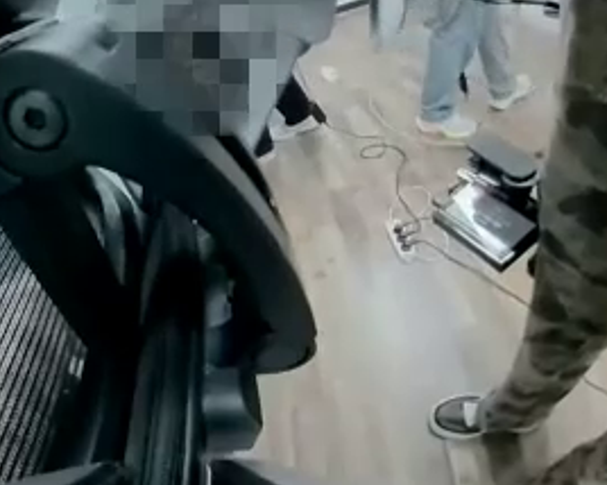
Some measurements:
Estimate, in the real 3D scene, the distance from the point at [424, 341] to the point at [347, 218]. Measure in metres. Answer in a sentence.
It's about 0.57 m.

What's the depth of the point at [485, 304] in this frame in metres? Answer in a sentence.
It's about 1.06 m away.

Which would the camera see as farther away: the point at [424, 341] or the point at [347, 266]? Answer in a sentence.
That would be the point at [347, 266].

